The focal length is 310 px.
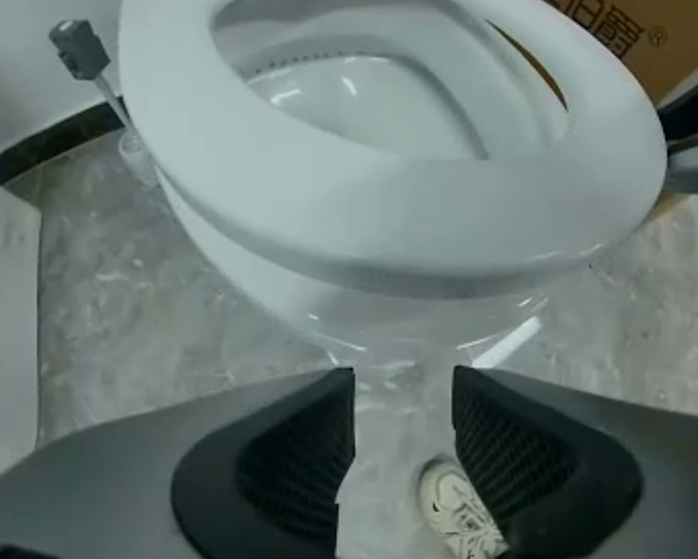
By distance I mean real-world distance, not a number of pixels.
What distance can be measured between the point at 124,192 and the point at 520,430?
2.713 feet

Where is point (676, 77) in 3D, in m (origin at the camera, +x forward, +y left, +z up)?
(0.252, -0.513, 0.303)

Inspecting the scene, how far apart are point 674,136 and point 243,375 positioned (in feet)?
2.110

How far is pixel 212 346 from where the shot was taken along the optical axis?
1.861 ft

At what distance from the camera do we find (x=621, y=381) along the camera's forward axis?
0.536 metres

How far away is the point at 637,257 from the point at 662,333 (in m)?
0.213

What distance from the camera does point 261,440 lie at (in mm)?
76

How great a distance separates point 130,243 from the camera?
0.607 metres

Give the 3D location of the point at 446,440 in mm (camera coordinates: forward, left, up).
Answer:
(516, -163, -293)

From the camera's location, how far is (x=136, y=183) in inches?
25.09

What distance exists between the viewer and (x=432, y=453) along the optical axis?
51.1cm

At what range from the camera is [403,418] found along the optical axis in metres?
0.528

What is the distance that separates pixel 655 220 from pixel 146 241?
132.2 cm

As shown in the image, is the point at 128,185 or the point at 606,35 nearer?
the point at 606,35

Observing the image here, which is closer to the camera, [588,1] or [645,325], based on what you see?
[588,1]

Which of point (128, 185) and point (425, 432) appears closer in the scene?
point (425, 432)

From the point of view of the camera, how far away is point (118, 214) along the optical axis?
24.46 inches

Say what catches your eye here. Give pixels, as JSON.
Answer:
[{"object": "white toilet seat", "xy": [364, 204]}]
